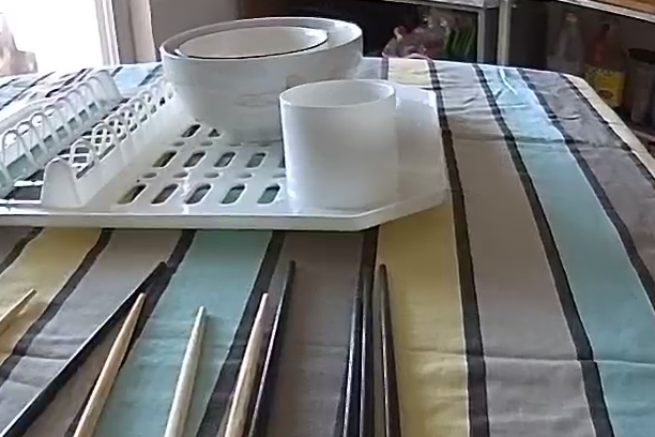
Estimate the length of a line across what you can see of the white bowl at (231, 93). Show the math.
True span ≈ 13.3 cm
Edge pixels: (173, 87), (356, 74)
Apparent span = sqrt((356 - 173)^2 + (87 - 74)^2) = 183 px
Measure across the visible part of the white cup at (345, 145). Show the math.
True span ≈ 6.4 cm
Edge pixels: (283, 148), (397, 143)
Apparent span = sqrt((397 - 283)^2 + (148 - 143)^2) = 114 px
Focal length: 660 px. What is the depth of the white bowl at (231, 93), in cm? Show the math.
Distance = focal length * true span / apparent span = 660 * 13.3 / 183 = 48.0 cm
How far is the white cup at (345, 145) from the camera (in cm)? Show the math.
Distance = focal length * true span / apparent span = 660 * 6.4 / 114 = 37.1 cm
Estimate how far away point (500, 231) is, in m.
0.369
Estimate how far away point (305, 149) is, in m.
0.362
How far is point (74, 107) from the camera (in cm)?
54.7
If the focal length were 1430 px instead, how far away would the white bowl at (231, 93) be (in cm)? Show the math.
Distance = focal length * true span / apparent span = 1430 * 13.3 / 183 = 103.9 cm
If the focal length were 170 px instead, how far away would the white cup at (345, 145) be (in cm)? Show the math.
Distance = focal length * true span / apparent span = 170 * 6.4 / 114 = 9.5 cm
